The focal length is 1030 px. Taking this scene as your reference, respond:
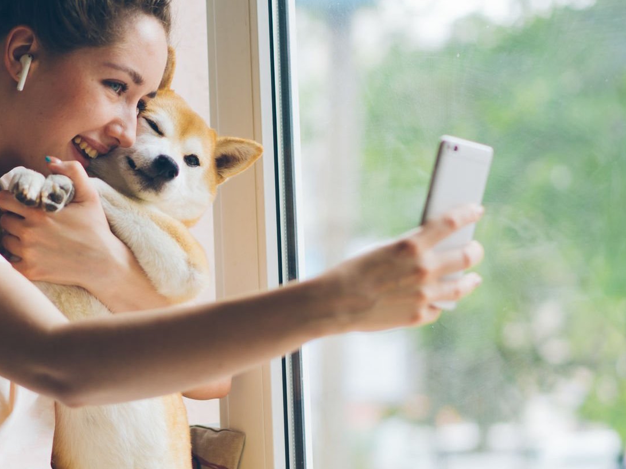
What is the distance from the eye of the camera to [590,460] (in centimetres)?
148

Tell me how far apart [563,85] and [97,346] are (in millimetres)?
929

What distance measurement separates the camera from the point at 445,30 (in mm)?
1641

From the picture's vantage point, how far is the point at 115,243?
48.6 inches

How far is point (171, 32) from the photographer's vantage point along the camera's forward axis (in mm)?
1369

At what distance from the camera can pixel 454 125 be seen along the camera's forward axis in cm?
163

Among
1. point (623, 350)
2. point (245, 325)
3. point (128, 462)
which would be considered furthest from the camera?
point (623, 350)

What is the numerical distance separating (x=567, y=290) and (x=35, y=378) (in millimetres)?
884

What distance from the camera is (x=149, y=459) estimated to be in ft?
4.12

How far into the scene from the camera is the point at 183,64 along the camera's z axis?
182 cm

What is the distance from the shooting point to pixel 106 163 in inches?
52.3

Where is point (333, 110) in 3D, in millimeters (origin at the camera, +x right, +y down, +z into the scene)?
(31, -198, 1680)

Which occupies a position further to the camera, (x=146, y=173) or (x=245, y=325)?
(x=146, y=173)

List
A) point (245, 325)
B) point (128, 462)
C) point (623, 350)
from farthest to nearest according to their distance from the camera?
point (623, 350) > point (128, 462) > point (245, 325)

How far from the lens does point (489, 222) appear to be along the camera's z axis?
158 centimetres

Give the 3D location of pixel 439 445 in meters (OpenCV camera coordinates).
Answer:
(0.19, 0.32, 1.56)

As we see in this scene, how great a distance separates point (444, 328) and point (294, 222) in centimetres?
29

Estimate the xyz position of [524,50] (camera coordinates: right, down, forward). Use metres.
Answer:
(0.31, -0.27, 1.59)

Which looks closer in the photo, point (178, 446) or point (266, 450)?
point (178, 446)

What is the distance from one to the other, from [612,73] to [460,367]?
1.58 ft

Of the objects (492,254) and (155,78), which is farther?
(492,254)

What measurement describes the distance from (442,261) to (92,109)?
20.0 inches

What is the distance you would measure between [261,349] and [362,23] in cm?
92
